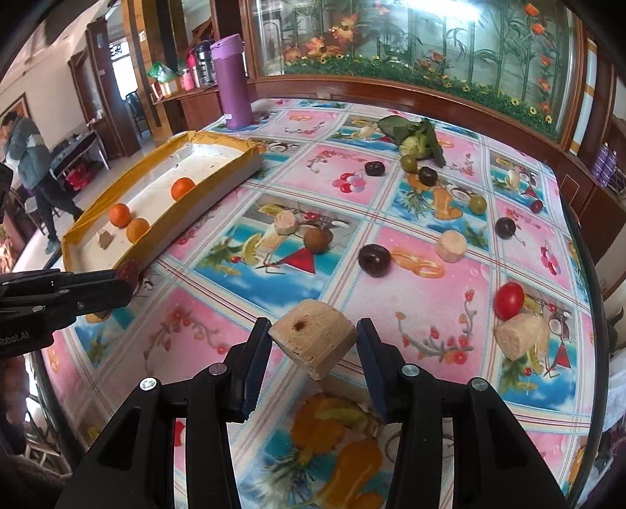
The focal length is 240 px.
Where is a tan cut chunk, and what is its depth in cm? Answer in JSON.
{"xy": [313, 334], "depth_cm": 10.1}
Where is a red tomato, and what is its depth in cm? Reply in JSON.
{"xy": [509, 296], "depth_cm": 14.9}
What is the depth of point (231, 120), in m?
0.441
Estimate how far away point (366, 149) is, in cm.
34.7
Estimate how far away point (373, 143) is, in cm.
36.4
